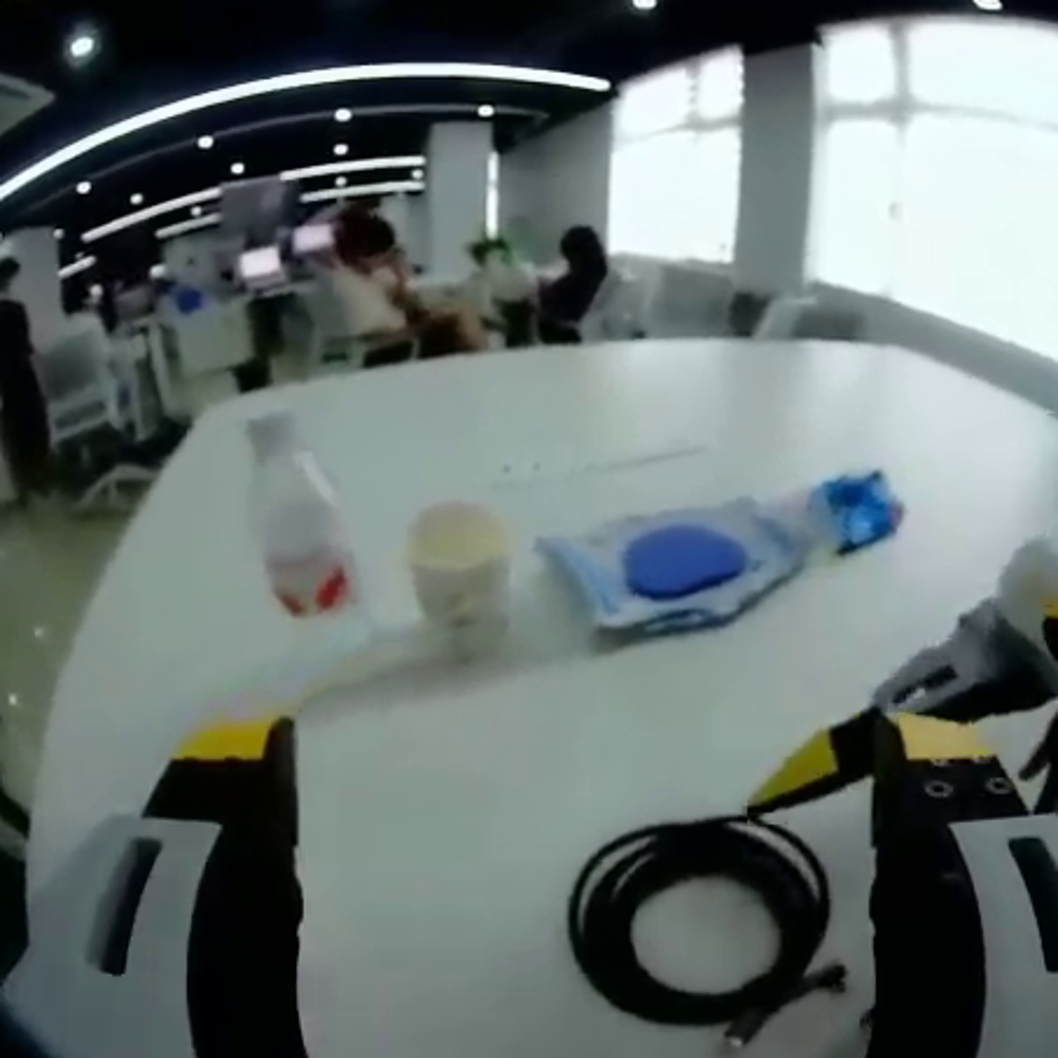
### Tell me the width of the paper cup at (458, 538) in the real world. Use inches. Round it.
I'd put it at 2 inches.

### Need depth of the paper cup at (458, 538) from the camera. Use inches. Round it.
Looks like 12 inches.

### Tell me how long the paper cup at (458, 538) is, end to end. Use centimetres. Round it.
Looks like 10 centimetres.

